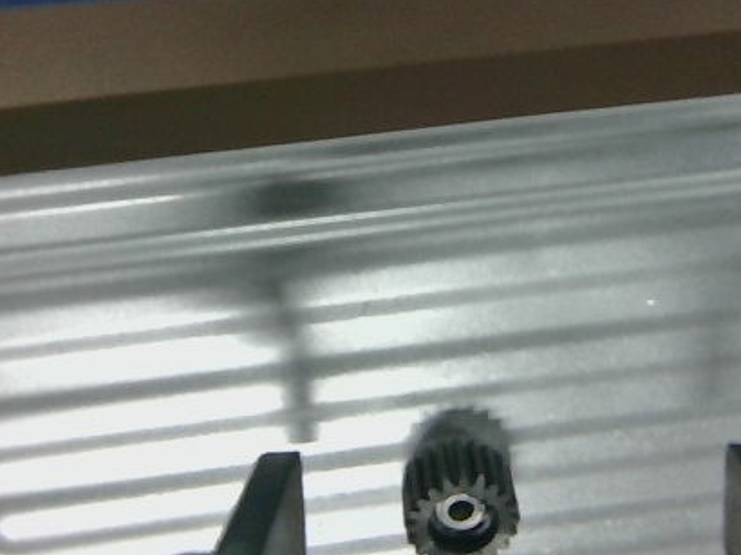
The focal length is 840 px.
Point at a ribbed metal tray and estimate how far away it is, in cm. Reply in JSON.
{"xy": [655, 284], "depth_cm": 16.2}
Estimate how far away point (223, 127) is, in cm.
14.9
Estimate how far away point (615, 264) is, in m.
0.160
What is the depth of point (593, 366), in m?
0.165
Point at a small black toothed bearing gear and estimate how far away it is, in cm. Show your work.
Position in the image: (463, 516)
Edges: (404, 497), (511, 480)
Span in pixels = sqrt((511 - 404)**2 + (497 - 480)**2) = 108 px
True span ~ 2.1 cm
Depth = focal length * true span / span in pixels = 840 * 2.1 / 108 = 16.3 cm
